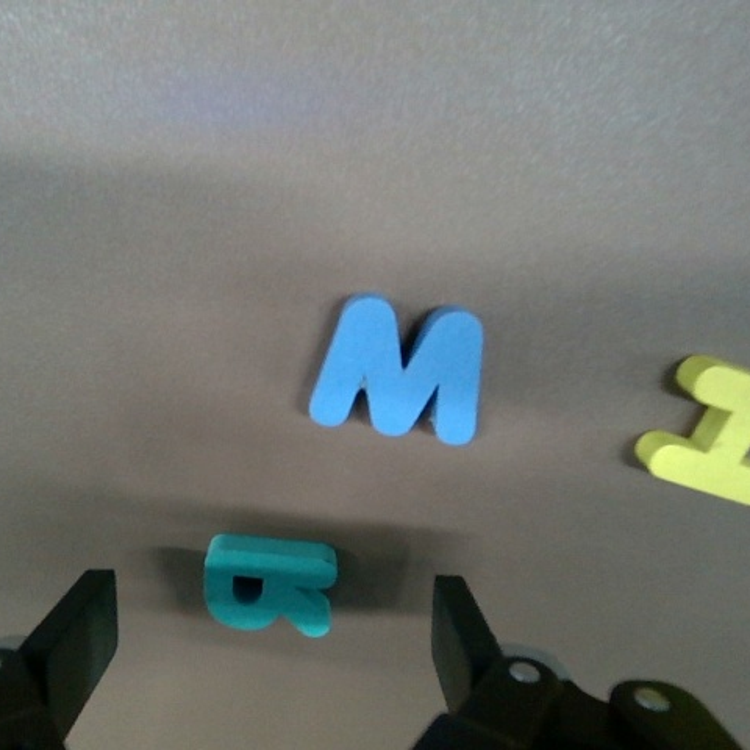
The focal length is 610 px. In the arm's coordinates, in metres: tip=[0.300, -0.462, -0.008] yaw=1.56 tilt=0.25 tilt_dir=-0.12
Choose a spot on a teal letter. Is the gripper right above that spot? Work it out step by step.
Teal letter: pixel (267, 582)
Spot straight below the gripper: (274, 610)
Gap right in the picture ≈ -0.001 m
Gap up in the picture ≈ 0.012 m
Picture right, in the arm's axes = (cos(yaw), sin(yaw)) = (cos(1.56), sin(1.56)) = (0.011, 1.000)
Picture up, in the arm's axes = (-sin(yaw), cos(yaw)) = (-1.000, 0.011)
Move = gap right × picture right + gap up × picture up = -0.001 × (0.011, 1.000) + 0.012 × (-1.000, 0.011) = (-0.012, -0.001) m
Goal = tip + move = (0.300, -0.462) + (-0.012, -0.001) = (0.288, -0.463) m
Length of the move = √((-0.012)² + (-0.001)²) = 0.012 m
Lined up (within 0.02 m)? 0.012 < 0.02, so yes
